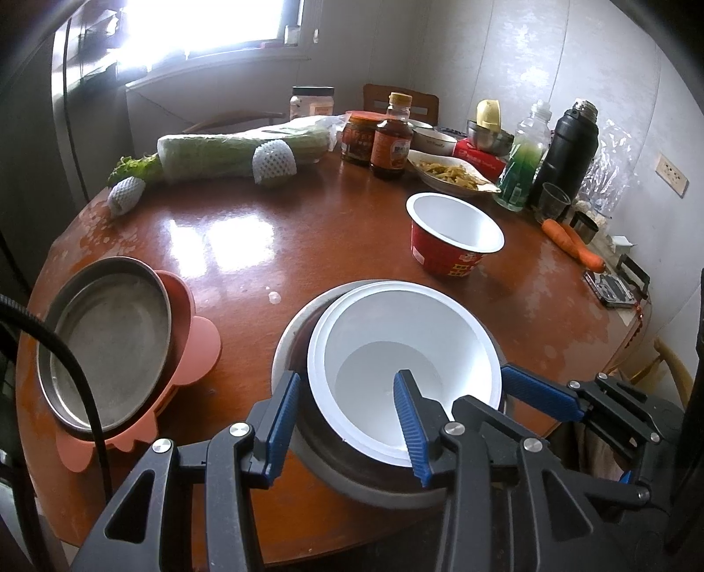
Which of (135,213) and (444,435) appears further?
(135,213)

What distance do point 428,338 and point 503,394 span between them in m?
0.063

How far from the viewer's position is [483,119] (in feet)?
1.293

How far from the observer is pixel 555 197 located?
35.9cm

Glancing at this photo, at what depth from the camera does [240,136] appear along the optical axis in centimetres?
32.3

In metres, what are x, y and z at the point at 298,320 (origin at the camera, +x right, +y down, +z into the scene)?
(-0.030, 0.007, 0.160)

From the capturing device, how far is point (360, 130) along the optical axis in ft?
1.310

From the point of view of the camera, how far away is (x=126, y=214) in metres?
0.296

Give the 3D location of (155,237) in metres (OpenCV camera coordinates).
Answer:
(-0.240, -0.088, 0.264)

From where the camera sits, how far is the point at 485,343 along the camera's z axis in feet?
0.484

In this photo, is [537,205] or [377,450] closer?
[377,450]

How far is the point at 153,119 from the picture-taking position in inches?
30.88

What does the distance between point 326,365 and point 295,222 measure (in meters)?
0.214

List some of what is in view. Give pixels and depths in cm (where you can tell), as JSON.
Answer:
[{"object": "round brown table", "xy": [247, 246], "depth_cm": 26.7}, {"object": "red paper bowl", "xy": [453, 237]}, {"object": "white bowl", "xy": [405, 347], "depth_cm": 18.4}, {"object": "green bottle", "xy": [521, 162], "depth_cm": 35.7}, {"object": "pink plate", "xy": [193, 343], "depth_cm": 14.2}, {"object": "metal plate", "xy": [110, 343]}]

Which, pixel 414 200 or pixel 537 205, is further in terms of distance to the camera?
pixel 537 205

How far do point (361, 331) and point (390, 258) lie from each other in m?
0.132

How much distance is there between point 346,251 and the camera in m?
0.278

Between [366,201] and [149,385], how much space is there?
33.4 cm
